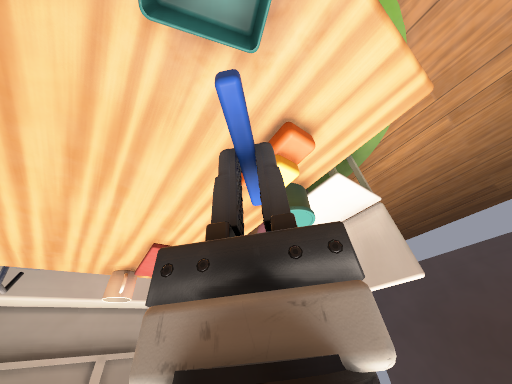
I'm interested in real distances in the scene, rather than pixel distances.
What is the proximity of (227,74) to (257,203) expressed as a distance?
9.5 cm

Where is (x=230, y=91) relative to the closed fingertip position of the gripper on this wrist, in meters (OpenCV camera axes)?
(-0.006, -0.022, -0.038)

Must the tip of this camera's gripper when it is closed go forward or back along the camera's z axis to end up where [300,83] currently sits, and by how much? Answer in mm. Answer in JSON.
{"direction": "forward", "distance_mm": 132}

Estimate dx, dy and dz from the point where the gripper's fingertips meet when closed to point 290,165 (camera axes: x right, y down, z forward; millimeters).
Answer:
(58, -17, 174)

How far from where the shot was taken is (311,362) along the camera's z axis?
0.04 metres

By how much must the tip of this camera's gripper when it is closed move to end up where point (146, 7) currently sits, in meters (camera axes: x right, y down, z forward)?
(-0.084, -0.128, 0.035)

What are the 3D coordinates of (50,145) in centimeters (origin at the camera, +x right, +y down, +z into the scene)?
(-31.0, -7.0, 29.9)

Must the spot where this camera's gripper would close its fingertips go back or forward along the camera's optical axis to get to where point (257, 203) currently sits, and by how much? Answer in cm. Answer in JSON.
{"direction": "forward", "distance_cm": 3.1}

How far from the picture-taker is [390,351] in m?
0.05

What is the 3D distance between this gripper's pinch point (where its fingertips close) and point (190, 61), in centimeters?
17.8

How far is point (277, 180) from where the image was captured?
0.10 m

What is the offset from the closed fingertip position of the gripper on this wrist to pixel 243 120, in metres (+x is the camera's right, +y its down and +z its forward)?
(-0.001, -0.013, -0.027)

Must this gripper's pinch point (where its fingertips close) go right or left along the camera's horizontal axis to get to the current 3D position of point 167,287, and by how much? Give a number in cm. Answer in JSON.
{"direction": "left", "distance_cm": 2.3}

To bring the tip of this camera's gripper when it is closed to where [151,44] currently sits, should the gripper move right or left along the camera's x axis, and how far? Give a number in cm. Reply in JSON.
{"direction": "left", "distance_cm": 10.8}

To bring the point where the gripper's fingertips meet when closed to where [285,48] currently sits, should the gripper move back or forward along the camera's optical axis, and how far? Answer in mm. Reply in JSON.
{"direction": "forward", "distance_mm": 100}

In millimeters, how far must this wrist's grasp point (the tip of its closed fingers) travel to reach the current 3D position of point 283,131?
180

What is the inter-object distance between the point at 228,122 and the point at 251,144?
0.062 feet

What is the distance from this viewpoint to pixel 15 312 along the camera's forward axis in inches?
45.49

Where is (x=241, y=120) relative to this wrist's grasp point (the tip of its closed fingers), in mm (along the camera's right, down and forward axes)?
(-2, -13, -27)
